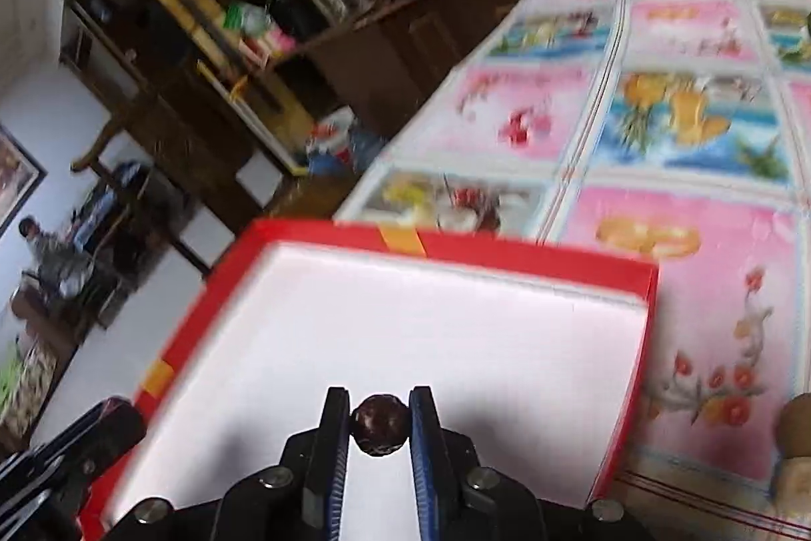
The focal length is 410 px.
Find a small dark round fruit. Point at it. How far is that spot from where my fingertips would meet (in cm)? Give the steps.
Where the fingertips would meet: at (378, 410), depth ≈ 12.9 cm
Small dark round fruit: at (381, 419), depth ≈ 11.2 cm
Forward = object depth - fingertip depth = 11.2 - 12.9 = -1.7 cm
Right of the fingertips ≈ 0.1 cm
Down from the fingertips ≈ -0.2 cm
Total distance = sqrt(forward^2 + right^2 + down^2) = sqrt((-1.7)^2 + 0.1^2 + (-0.2)^2) = 1.7 cm
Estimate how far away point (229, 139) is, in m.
2.975
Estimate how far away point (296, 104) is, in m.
1.864
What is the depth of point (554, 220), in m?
0.196
